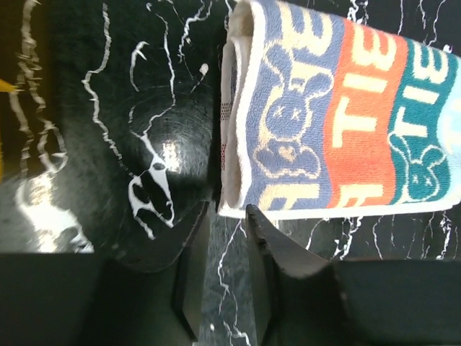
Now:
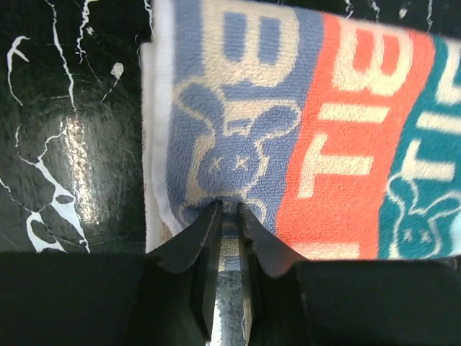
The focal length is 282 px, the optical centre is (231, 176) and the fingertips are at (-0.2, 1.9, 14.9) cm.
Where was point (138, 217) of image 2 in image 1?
[212, 182]
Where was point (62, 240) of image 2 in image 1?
[154, 201]
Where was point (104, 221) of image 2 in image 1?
[187, 186]
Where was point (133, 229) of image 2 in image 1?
[207, 192]
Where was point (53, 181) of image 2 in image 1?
[153, 151]
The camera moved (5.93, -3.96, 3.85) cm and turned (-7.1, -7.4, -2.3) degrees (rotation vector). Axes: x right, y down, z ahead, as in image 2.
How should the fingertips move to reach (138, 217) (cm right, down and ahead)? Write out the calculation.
Same point in image 1: (212, 182)
Lens distortion: small
Without the rotation = (212, 182) rotated by (7.1, 7.4, 2.3) degrees = (249, 147)
Parallax in x = 249 − 138 = 111 px
Pixels from centre = 249 − 231 = 18 px
Depth = (focal length × move right − pixels from centre × move ahead) ÷ parallax = (282 × 5.93 − 18 × 3.85) ÷ 111 = (1672.26 − 69.3) ÷ 111 = 1602.96 ÷ 111 = 14.4 cm
Right of the camera = (x − centre x) × depth ÷ focal length = (138 − 231) × 14.4 ÷ 282 = -4.7 cm
Down from the camera = (y − centre y) × depth ÷ focal length = (217 − 176) × 14.4 ÷ 282 = 2.1 cm
From the fingertips = (right, down, depth) − fingertips = (-4.7, 2.1, 14.4) − (-0.2, 1.9, 14.9) = (-4.5, 0.2, -0.5) cm
Between the fingers? maybe
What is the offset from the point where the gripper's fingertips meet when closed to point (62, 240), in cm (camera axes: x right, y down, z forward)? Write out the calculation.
Same point in image 1: (154, 201)
Lens distortion: small
Without the rotation = (154, 201) rotated by (7.1, 7.4, 2.3) degrees = (192, 163)
Parallax in x = 192 − 62 = 130 px
Pixels from centre = 192 − 231 = -39 px
Depth = (focal length × move right − pixels from centre × move ahead) ÷ parallax = (282 × 5.93 − (-39) × 3.85) ÷ 130 = (1672.26 − (-150.15)) ÷ 130 = 1822.41 ÷ 130 = 14.0 cm
Right of the camera = (x − centre x) × depth ÷ focal length = (62 − 231) × 14.0 ÷ 282 = -8.4 cm
Down from the camera = (y − centre y) × depth ÷ focal length = (240 − 176) × 14.0 ÷ 282 = 3.2 cm
From the fingertips = (right, down, depth) − fingertips = (-8.4, 3.2, 14.0) − (-0.2, 1.9, 14.9) = (-8.2, 1.3, -0.9) cm
Between the fingers? no
